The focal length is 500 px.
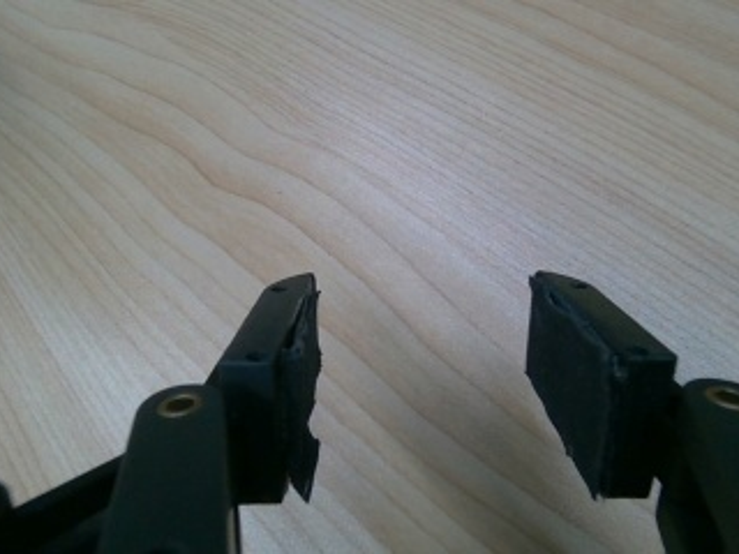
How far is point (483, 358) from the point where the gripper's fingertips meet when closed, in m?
0.027

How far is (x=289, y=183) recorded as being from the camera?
160 mm

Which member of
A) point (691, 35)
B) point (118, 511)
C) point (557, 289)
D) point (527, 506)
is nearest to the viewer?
point (118, 511)

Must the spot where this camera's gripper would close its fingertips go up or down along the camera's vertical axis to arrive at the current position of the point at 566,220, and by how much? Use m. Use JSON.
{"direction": "up", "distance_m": 0.022}

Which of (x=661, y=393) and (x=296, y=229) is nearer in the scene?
(x=661, y=393)

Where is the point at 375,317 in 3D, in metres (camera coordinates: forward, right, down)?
(0.136, 0.002, 0.011)

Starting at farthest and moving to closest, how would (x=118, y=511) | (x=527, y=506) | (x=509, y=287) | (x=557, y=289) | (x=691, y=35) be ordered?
(x=691, y=35), (x=509, y=287), (x=527, y=506), (x=557, y=289), (x=118, y=511)

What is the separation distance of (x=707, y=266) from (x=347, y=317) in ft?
0.308

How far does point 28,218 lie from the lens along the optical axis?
0.175 m

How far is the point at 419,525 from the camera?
0.374 feet

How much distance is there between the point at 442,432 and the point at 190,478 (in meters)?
0.079

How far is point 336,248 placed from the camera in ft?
0.483

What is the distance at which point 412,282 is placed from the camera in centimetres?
13.8

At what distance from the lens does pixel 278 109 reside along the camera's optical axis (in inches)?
6.86

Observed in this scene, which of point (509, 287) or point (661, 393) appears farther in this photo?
point (509, 287)

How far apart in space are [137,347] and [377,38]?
131 millimetres

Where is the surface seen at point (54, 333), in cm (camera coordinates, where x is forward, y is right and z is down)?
(15.4, -9.5, 1.7)

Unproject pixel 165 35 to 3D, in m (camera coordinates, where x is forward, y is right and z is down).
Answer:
(0.203, -0.082, -0.097)

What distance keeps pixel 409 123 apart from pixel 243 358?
11.5 centimetres

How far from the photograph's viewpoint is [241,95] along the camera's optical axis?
180 mm

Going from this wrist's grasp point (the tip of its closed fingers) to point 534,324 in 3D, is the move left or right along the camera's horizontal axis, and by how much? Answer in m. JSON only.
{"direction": "right", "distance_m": 0.020}

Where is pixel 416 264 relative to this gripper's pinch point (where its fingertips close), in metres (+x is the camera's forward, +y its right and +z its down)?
(0.028, 0.001, -0.010)

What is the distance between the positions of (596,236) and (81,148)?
0.177 metres

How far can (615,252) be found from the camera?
0.131m

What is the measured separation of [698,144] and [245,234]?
0.440 ft

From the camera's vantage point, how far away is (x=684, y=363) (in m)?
0.117

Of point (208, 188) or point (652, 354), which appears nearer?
point (652, 354)
